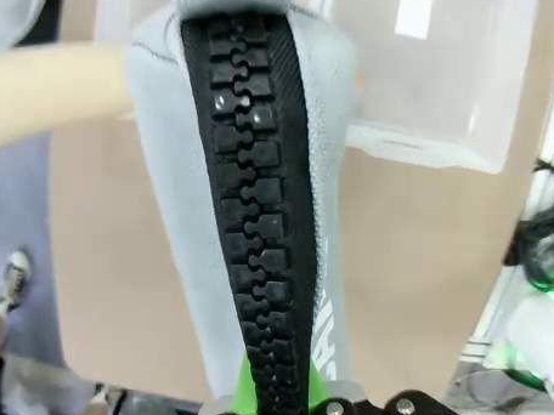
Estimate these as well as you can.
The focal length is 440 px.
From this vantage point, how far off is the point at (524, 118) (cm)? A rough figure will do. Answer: 47
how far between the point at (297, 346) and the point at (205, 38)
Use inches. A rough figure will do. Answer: 3
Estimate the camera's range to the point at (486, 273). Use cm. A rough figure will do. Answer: 54
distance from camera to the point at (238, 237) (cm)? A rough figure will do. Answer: 9
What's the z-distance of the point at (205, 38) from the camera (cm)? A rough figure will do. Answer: 9
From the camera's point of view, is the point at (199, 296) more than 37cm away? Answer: No.
